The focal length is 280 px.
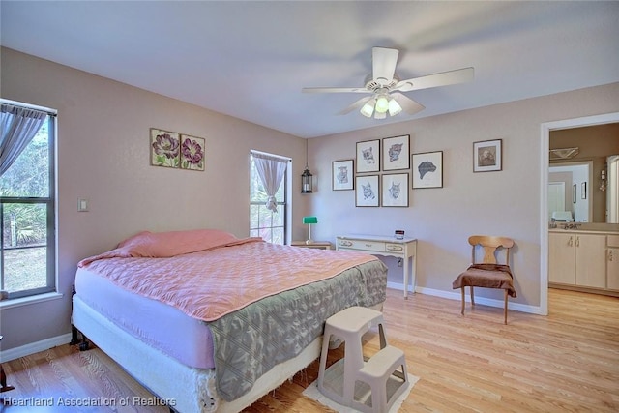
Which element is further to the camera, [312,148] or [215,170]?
[312,148]

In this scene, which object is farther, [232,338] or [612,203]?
[612,203]

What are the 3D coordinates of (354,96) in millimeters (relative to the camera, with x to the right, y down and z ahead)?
(510, -1250, 3213)

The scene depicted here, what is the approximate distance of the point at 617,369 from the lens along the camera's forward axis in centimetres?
214

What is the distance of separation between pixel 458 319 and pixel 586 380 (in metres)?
1.14

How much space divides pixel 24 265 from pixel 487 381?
3791 millimetres

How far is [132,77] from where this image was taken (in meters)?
2.79

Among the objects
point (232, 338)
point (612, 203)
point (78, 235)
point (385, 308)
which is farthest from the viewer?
point (612, 203)

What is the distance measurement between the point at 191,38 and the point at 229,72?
555 mm

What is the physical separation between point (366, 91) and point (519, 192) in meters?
2.39

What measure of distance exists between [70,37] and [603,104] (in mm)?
4951

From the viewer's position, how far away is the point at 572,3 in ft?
5.81

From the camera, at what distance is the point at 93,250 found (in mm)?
2715

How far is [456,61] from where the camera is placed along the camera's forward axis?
8.00ft

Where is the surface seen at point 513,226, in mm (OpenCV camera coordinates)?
(2471, 246, 3439)

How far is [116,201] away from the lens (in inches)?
113

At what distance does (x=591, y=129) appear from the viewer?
4359mm

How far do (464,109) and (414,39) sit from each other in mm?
2032

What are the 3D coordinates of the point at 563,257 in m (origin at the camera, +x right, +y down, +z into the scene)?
(3.78, 0.76, 4.22)

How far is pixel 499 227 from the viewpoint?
352 centimetres

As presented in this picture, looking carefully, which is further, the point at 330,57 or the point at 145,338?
the point at 330,57

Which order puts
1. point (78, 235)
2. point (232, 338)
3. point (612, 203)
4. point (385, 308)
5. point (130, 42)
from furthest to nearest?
point (612, 203)
point (385, 308)
point (78, 235)
point (130, 42)
point (232, 338)

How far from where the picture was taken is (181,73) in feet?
8.80
